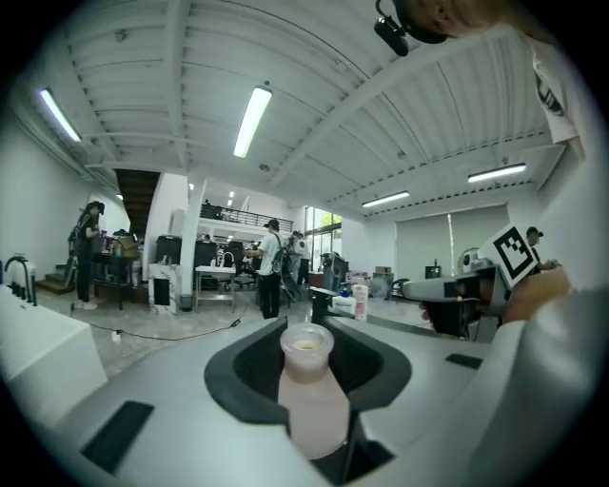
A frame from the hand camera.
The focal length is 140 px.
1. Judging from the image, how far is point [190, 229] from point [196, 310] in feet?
5.3 ft
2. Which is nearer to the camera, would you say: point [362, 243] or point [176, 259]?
Point [176, 259]
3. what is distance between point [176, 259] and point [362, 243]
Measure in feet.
19.1 ft
